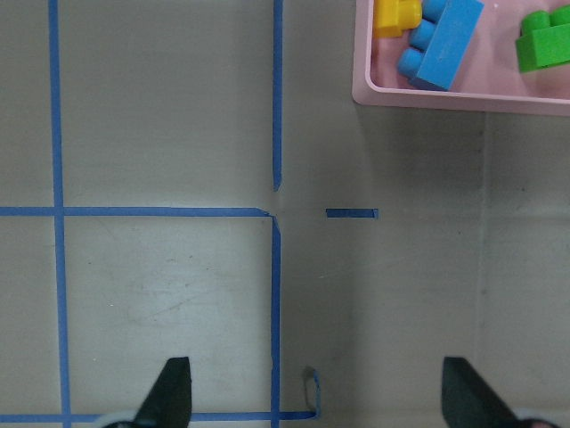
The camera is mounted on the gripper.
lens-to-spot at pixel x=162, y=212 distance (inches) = 18.1
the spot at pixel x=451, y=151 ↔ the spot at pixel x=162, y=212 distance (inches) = 13.1
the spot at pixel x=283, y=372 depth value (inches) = 18.9
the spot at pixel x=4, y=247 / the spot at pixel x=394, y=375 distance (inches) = 18.3
